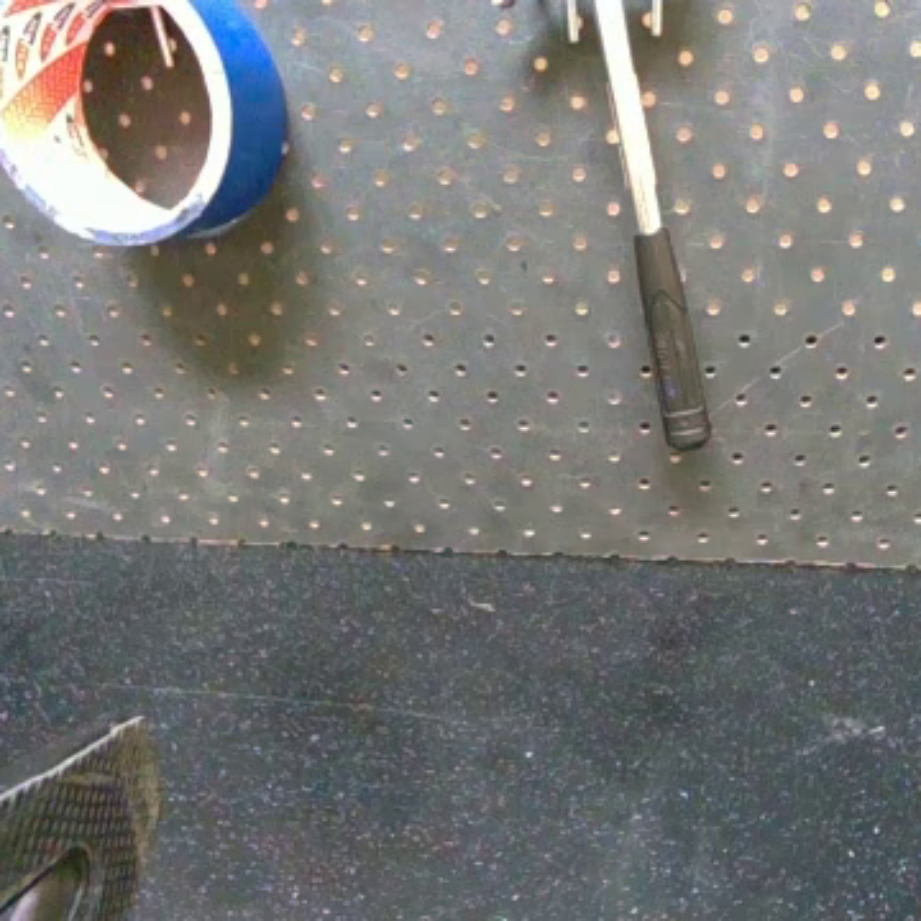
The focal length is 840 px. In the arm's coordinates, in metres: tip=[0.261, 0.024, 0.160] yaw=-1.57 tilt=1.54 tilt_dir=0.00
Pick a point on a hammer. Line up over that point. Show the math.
Hammer: pixel (643, 244)
Going straight down, the gripper lands: below the image
Offset right in the image ≈ 0.033 m
Offset up in the image ≈ 0.240 m
Image right, in the arm's axes = (cos(yaw), sin(yaw)) = (cos(-1.57), sin(-1.57)) = (0.001, -1.000)
Image up, in the arm's axes = (-sin(yaw), cos(yaw)) = (1.000, 0.001)
Move = offset right × image right + offset up × image up = 0.033 × (0.001, -1.000) + 0.240 × (1.000, 0.001) = (0.240, -0.033) m
Target = tip + move = (0.261, 0.024) + (0.240, -0.033) = (0.501, -0.009) m
Length of the move = √(0.240² + (-0.033)²) = 0.242 m
Lined up already (within 0.02 m)? 0.242 ≥ 0.02, so no
